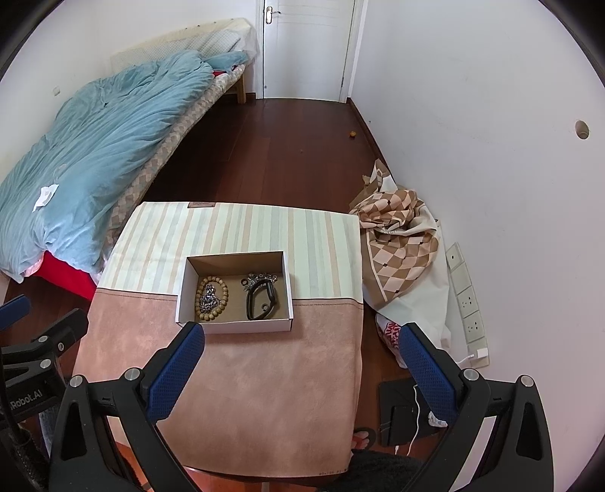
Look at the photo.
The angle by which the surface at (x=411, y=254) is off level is 44°.
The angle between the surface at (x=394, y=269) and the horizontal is 25°.
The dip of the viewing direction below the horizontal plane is 55°.
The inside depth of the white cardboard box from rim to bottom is 7.0 cm.
